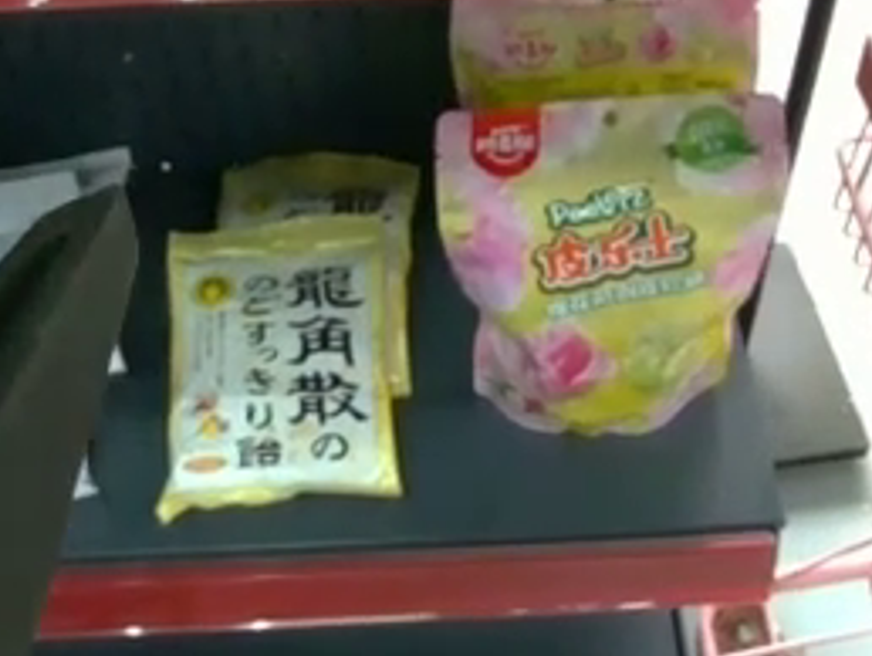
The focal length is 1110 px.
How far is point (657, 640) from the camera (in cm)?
96.7
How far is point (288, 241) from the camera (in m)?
0.69
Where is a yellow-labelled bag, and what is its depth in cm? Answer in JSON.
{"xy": [282, 387], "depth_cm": 64.0}
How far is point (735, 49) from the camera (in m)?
0.61
